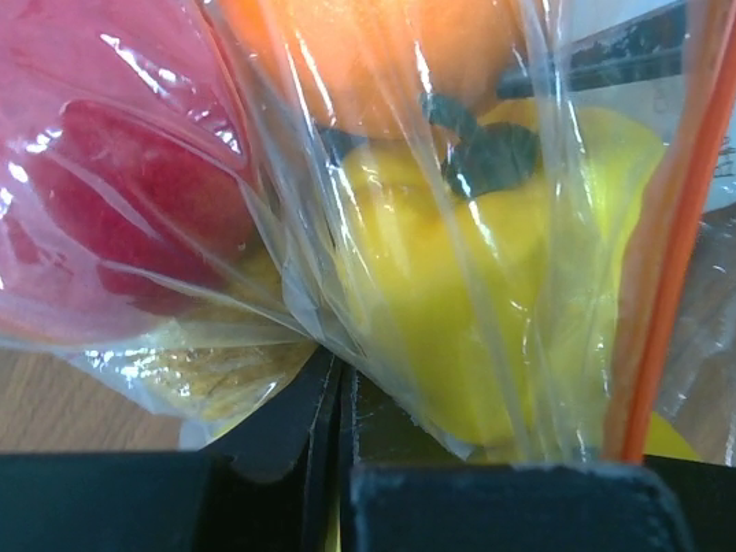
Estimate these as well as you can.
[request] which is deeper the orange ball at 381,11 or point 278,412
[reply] The orange ball at 381,11
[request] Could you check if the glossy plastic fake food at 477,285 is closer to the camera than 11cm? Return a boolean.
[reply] False
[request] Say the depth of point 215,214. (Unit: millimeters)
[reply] 145mm
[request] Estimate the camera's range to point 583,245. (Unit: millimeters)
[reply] 147mm
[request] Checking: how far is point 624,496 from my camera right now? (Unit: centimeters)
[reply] 3.3cm
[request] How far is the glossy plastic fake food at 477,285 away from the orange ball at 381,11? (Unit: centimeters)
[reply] 8.0cm
